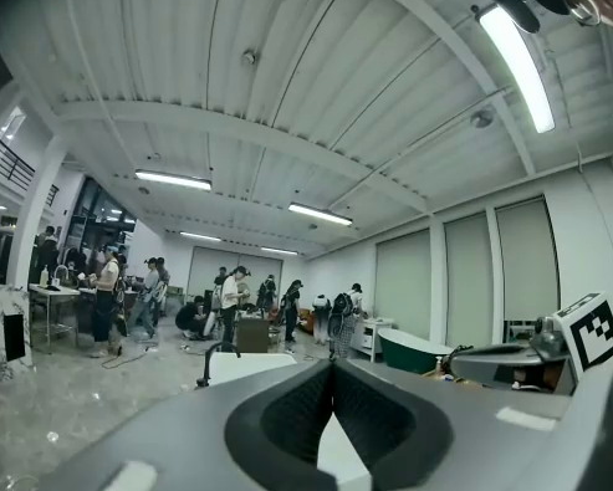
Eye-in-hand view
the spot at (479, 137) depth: 1.41 m
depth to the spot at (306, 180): 2.90 m
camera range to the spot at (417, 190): 2.66 m
